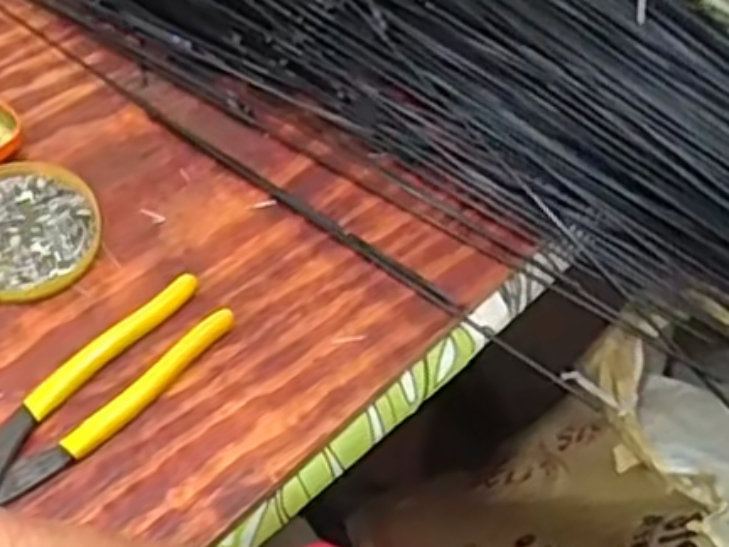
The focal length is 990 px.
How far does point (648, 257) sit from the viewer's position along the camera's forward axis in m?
0.581

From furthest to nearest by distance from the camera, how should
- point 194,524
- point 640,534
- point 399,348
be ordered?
point 640,534 > point 399,348 > point 194,524

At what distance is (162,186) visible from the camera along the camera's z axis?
564mm

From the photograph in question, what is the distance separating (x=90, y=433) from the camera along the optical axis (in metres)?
0.474

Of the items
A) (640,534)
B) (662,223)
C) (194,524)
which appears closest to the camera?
(194,524)

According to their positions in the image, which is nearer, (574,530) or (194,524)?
(194,524)

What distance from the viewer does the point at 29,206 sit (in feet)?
1.777

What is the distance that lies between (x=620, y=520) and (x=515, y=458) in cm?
25.5

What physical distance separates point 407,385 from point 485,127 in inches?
6.62

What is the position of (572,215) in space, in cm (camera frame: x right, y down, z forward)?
(12.2, -3.4, 58.3)

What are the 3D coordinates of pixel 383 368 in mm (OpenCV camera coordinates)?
(10, 50, 520)

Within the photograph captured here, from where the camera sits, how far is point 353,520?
123.3cm

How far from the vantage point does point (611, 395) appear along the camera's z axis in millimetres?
702

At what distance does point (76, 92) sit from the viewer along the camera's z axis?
0.597 m

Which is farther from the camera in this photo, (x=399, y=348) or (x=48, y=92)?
(x=48, y=92)

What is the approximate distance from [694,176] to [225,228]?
28.0cm

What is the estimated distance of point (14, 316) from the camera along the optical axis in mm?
508

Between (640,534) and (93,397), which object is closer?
(93,397)

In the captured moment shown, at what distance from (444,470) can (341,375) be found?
2.500ft

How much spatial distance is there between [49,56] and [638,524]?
61.4 centimetres

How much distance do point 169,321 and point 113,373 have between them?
40mm

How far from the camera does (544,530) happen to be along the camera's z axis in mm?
958

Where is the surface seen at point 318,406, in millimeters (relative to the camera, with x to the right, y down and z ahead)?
(-24, 67, 502)
